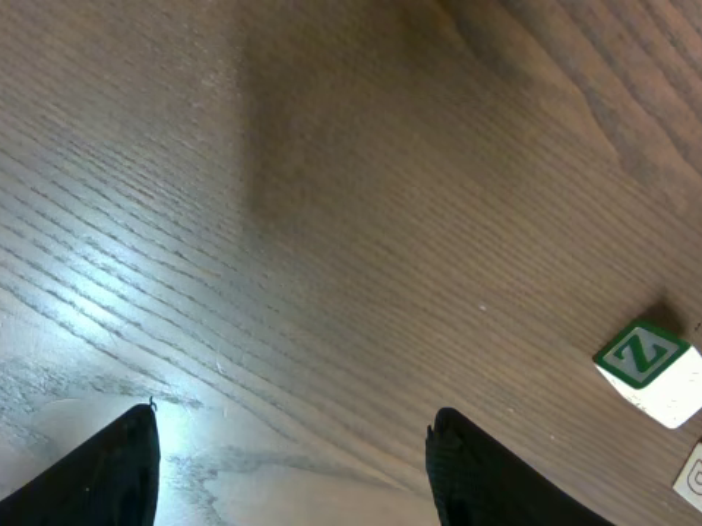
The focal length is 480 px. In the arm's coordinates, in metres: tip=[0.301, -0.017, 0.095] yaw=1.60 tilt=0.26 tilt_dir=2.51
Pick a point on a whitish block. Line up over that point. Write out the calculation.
Whitish block: at (657, 370)
Going straight down, the gripper lands at: (251, 282)
Offset right in the picture: about 0.173 m
Offset up in the picture: about -0.037 m
Picture right, in the arm's axes = (cos(yaw), sin(yaw)) = (cos(1.60), sin(1.60)) = (-0.029, 1.000)
Picture up, in the arm's axes = (-sin(yaw), cos(yaw)) = (-1.000, -0.029)
Move = offset right * picture right + offset up * picture up = 0.173 * (-0.029, 1.000) + (-0.037) * (-1.000, -0.029) = (0.032, 0.174) m
Goal = tip + move = (0.301, -0.017) + (0.032, 0.174) = (0.333, 0.157) m
Distance to move = sqrt(0.032^2 + 0.174^2) = 0.177 m
Already lined up (within 0.02 m)? 0.177 >= 0.02, so no
